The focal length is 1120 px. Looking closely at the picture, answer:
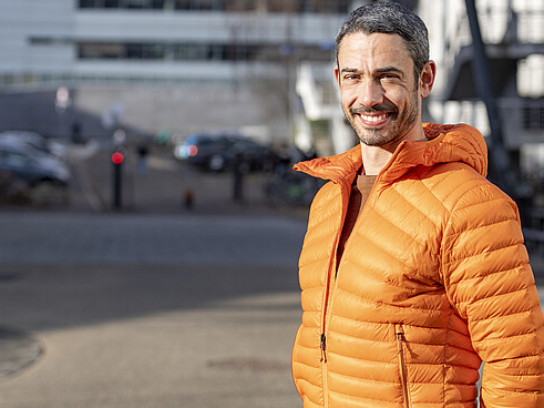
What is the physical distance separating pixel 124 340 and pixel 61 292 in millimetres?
3674

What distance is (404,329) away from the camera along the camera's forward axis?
9.14ft

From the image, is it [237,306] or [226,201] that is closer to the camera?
[237,306]

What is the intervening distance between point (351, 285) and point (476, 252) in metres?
0.35

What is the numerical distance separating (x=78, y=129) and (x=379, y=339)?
6783cm

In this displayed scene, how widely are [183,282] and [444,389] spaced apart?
38.8ft

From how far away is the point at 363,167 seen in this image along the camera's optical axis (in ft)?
10.1

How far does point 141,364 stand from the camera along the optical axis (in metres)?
8.91

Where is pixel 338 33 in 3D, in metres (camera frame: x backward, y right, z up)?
(-2.90, 0.17, 0.44)

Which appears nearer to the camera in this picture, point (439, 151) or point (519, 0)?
point (439, 151)

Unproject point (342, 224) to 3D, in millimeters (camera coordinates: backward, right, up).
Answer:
(-2948, 186, -54)

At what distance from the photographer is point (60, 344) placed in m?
9.85

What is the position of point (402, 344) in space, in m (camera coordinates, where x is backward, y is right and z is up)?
(-2.78, 0.32, -0.35)

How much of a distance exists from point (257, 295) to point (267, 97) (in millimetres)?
49360

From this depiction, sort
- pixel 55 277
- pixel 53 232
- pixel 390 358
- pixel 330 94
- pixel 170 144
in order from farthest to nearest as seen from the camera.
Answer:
pixel 170 144 → pixel 330 94 → pixel 53 232 → pixel 55 277 → pixel 390 358

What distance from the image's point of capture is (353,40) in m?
2.83

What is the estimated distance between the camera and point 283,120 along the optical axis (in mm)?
68600

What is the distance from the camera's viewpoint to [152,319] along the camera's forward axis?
1126 cm

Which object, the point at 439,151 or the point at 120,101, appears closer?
the point at 439,151

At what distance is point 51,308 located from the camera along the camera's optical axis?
12090 millimetres

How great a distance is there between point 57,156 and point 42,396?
43.2 m

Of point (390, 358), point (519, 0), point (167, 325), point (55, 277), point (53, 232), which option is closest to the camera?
point (390, 358)

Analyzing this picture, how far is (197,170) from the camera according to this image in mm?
47472
